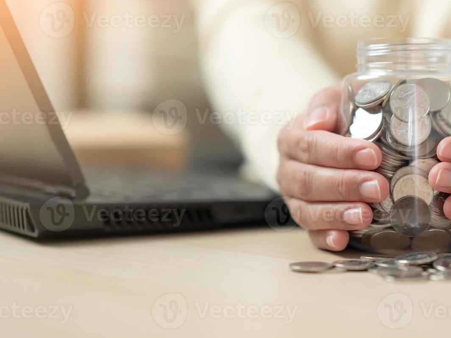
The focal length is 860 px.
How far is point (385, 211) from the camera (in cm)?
47.5
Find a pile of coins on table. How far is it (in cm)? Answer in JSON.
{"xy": [413, 266], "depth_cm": 45.8}
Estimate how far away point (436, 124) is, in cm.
47.6
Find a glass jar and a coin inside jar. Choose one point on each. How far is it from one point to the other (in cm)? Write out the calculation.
Glass jar: pixel (407, 137), depth ~ 47.0 cm
Coin inside jar: pixel (410, 216), depth ~ 47.3 cm
Gap in the image plane ~ 4.3 cm
Depth gap = 47.3 - 47.0 = 0.3 cm
Straight-line distance = sqrt(gap in the image plane**2 + depth gap**2) = sqrt(4.3**2 + 0.3**2) = 4.3 cm
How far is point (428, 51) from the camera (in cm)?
50.3
